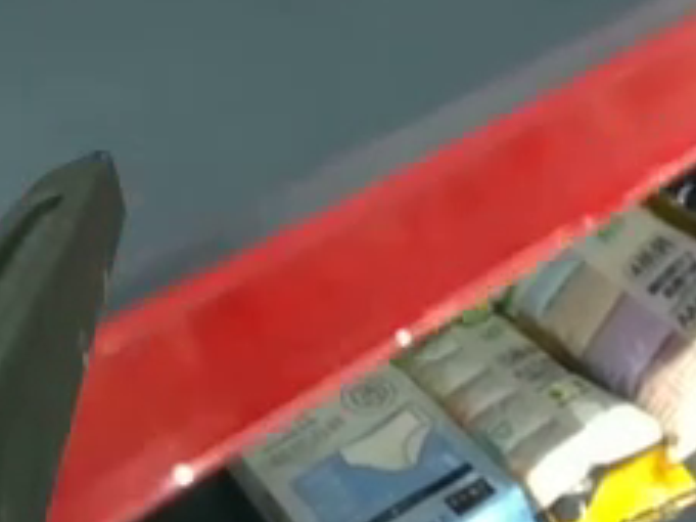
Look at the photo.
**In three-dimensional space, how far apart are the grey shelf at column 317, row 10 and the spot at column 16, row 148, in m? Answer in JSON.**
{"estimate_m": 0.091}

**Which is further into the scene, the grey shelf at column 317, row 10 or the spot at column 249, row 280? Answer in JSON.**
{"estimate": "grey shelf at column 317, row 10"}

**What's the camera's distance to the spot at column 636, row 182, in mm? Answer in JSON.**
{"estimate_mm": 280}

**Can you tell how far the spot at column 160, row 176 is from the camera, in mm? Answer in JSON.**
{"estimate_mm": 239}

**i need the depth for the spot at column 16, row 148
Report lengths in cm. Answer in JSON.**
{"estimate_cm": 25.6}

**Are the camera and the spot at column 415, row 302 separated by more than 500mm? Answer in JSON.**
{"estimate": false}

